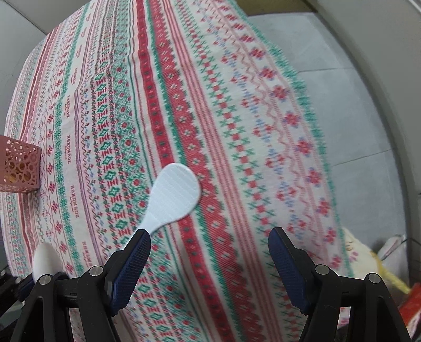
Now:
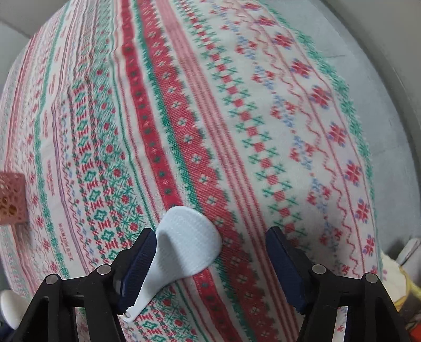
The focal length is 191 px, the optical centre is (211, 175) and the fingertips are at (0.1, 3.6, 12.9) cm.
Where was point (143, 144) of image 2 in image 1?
[150, 122]
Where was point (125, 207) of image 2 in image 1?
[131, 168]
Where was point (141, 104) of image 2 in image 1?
[150, 95]
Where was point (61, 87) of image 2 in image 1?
[83, 78]
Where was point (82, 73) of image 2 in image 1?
[103, 69]
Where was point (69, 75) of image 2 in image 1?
[90, 69]
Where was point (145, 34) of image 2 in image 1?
[157, 43]
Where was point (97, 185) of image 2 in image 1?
[111, 152]
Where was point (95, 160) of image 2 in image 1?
[111, 133]
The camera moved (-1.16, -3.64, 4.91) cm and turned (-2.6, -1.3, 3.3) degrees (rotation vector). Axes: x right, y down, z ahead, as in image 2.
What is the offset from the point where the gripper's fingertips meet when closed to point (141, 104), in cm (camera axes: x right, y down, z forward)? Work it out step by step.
In image 1: (150, 95)
Lens distortion: too large to triangulate
Depth: about 13.6 cm
Right of the camera: about -5.6 cm
Down from the camera: about -5.6 cm
Offset = (right, down, depth) - fingertips = (-5.6, -5.6, 13.6) - (0.1, 3.6, 12.9) = (-5.7, -9.2, 0.7) cm
Between the fingers? no
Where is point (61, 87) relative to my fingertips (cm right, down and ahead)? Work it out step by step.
In image 1: (83, 78)
Lens distortion: too large to triangulate
Depth: about 16.5 cm
Right of the camera: about -19.1 cm
Down from the camera: about -11.2 cm
Offset = (right, down, depth) - fingertips = (-19.1, -11.2, 16.5) - (0.1, 3.6, 12.9) = (-19.2, -14.8, 3.6) cm
Between the fingers? no
